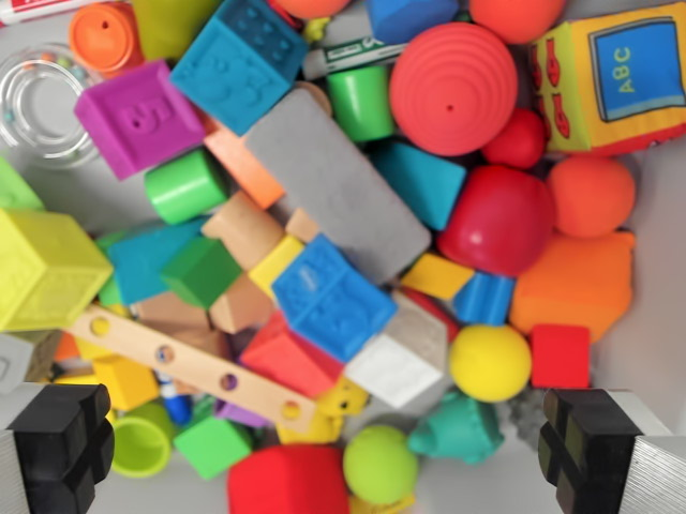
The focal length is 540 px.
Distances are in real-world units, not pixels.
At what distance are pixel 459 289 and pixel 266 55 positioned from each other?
213mm

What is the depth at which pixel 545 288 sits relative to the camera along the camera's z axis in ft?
1.278

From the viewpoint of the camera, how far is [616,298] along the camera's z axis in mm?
387

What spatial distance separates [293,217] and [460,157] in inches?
5.17

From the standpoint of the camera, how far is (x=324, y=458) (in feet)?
1.450

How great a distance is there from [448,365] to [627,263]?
0.154 meters

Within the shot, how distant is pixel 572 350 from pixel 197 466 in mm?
307

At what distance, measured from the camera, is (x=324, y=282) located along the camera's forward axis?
13.17 inches

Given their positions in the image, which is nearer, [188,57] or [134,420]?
[188,57]

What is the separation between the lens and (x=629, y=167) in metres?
0.393

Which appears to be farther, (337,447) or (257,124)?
(337,447)

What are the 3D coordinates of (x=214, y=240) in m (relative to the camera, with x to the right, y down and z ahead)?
(-0.095, -0.013, 0.378)

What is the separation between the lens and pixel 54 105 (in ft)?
1.263

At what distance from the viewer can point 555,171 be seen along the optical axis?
37.6cm

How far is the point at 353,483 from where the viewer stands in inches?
17.10

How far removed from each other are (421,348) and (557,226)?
0.128 metres

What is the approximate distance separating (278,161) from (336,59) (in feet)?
0.291

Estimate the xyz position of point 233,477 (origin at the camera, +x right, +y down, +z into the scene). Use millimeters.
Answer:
(-94, 174, 434)

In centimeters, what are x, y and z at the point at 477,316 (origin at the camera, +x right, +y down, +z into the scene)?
(9.3, 4.3, 40.3)

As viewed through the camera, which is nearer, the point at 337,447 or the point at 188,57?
the point at 188,57

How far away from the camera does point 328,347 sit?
34.2 centimetres
